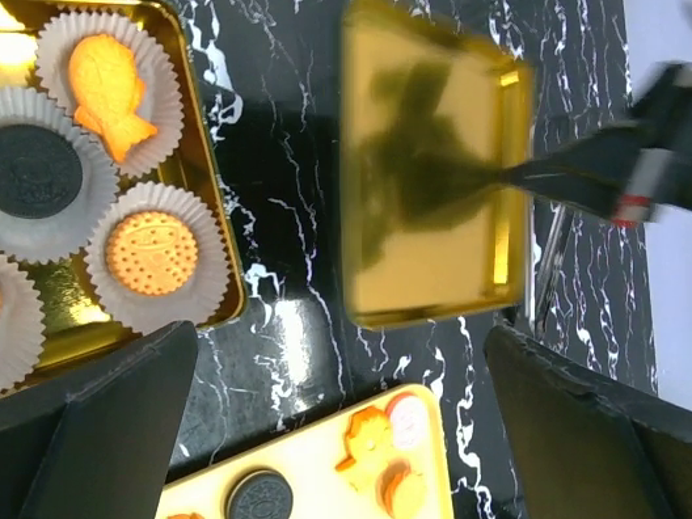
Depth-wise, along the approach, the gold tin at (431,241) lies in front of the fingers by 14.2 cm.
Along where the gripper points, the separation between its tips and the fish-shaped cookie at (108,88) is 16.1 cm.
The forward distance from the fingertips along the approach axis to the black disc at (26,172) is 11.2 cm.
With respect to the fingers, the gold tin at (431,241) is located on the right.
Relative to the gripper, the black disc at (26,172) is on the left.
